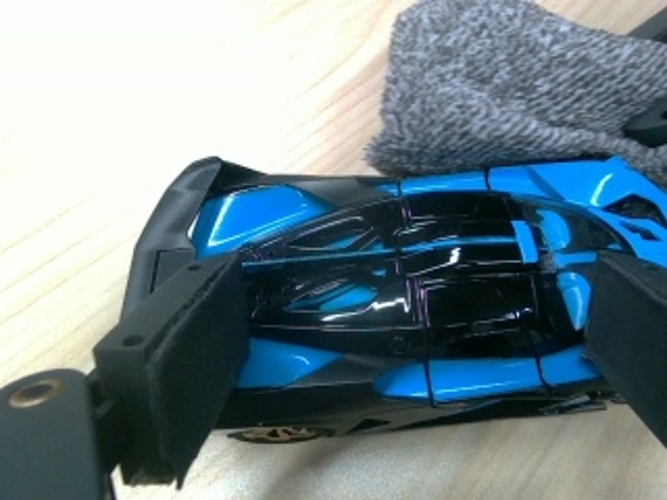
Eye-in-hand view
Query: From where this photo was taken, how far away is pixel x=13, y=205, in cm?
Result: 16.6
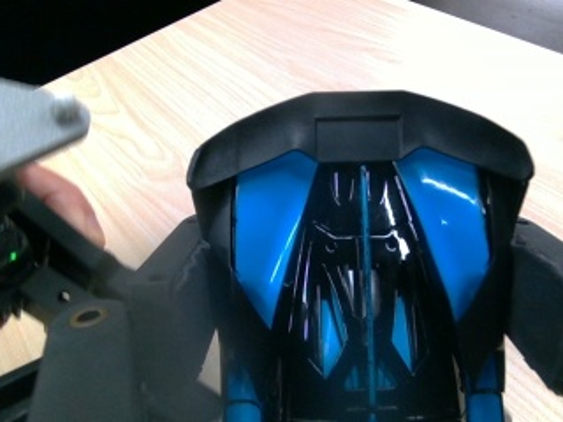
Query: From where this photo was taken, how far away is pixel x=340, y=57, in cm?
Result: 39.5
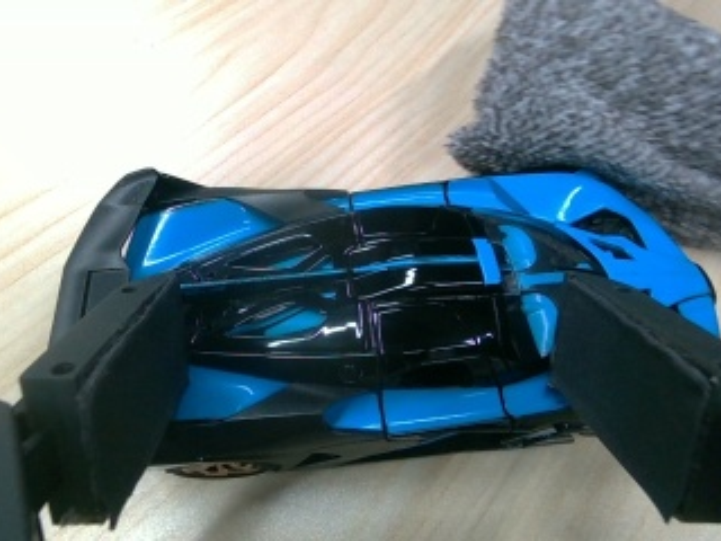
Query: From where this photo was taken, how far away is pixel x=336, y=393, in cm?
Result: 8.7
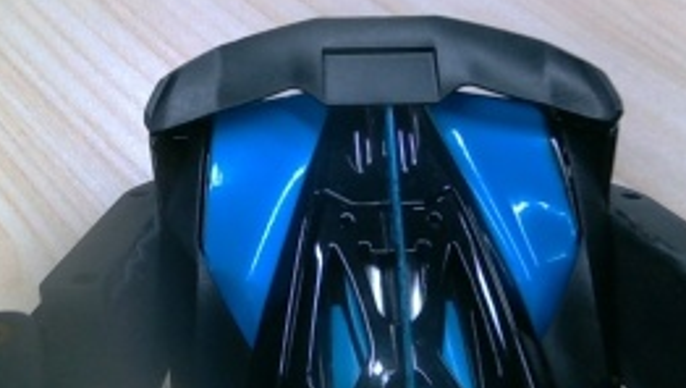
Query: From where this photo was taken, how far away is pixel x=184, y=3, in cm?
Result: 15.6
